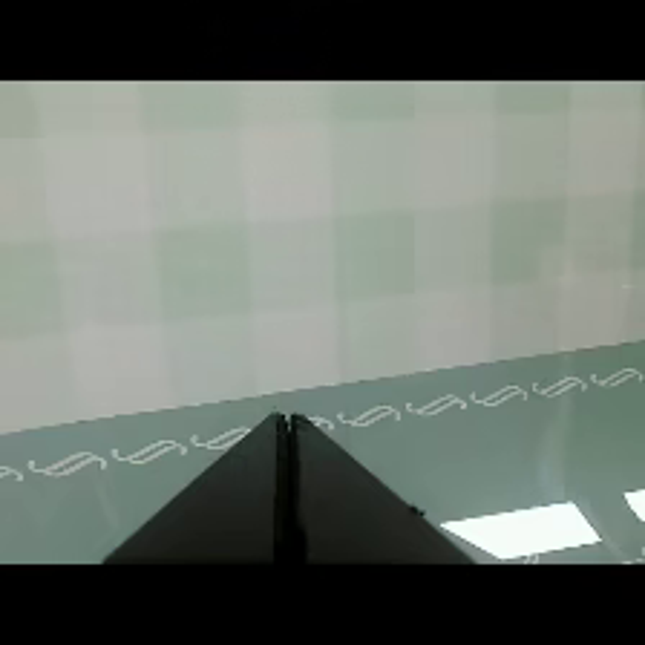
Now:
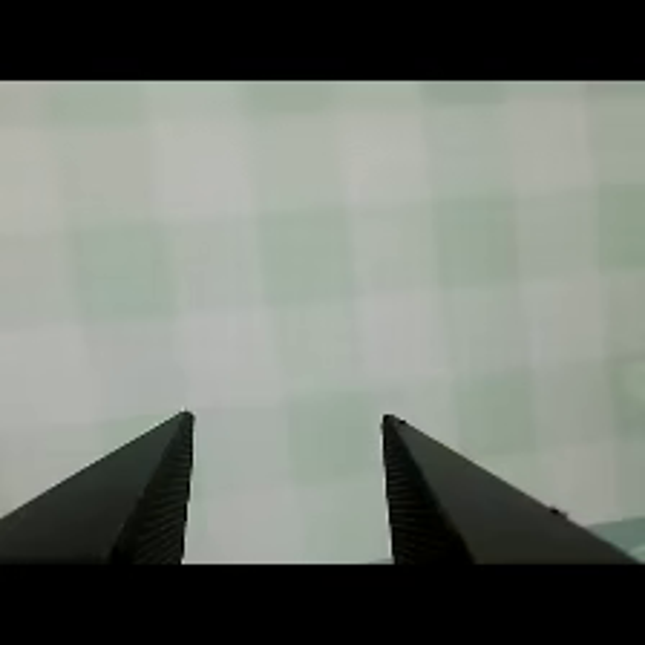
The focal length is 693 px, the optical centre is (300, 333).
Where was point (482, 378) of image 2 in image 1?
[365, 220]
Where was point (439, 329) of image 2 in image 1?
[322, 167]
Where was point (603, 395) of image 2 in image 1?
[485, 242]
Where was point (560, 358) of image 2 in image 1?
[444, 202]
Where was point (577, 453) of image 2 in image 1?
[457, 299]
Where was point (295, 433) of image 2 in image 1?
[170, 271]
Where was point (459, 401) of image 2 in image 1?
[341, 243]
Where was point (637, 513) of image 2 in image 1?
[512, 359]
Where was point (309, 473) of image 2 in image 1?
[186, 313]
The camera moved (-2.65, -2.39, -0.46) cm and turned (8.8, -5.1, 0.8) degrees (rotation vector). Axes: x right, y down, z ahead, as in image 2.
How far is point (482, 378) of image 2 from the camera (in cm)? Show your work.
Same point in image 1: (365, 220)
Lens distortion: small
With the camera's turn undone = (365, 220) rotated by (-8.8, 5.1, -0.8) degrees = (426, 325)
Parallax in x = 426 - 482 = -56 px
Pixels from centre = 426 - 300 = 126 px
Depth = (focal length · move right - pixels from centre · move ahead) / parallax = (693 · (-2.65) - 126 · (-0.46)) / (-56) = (-1836.45 - (-57.96)) / (-56) = -1778.49 / (-56) = 31.8 cm
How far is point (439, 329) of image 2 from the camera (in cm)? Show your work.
Same point in image 1: (322, 167)
Lens distortion: small
With the camera's turn undone = (322, 167) rotated by (-8.8, 5.1, -0.8) degrees = (381, 275)
Parallax in x = 381 - 439 = -58 px
Pixels from centre = 381 - 300 = 81 px
Depth = (focal length · move right - pixels from centre · move ahead) / parallax = (693 · (-2.65) - 81 · (-0.46)) / (-58) = (-1836.45 - (-37.26)) / (-58) = -1799.19 / (-58) = 31.0 cm
